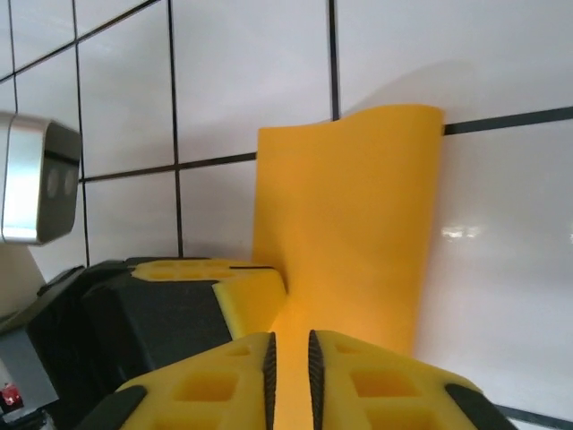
Question: For this image, determine the depth of point (286, 104). Use mm.
Answer: Maybe 162 millimetres.

Question: Along the viewing direction, how far away is point (165, 391)? Use mm.
Answer: The camera is 62 millimetres from point (165, 391).

Question: depth from camera for point (181, 28)
Use mm.
Answer: Depth: 196 millimetres.

Question: Compute the norm of the vector from point (181, 28) to point (476, 116). Use mm.
Answer: About 161 millimetres, straight-line.

Question: distance camera point (493, 214)
Use mm.
Answer: About 121 millimetres.

Question: What depth would a depth sensor at the camera report for point (539, 89)? Use mm.
Answer: That's 113 millimetres.

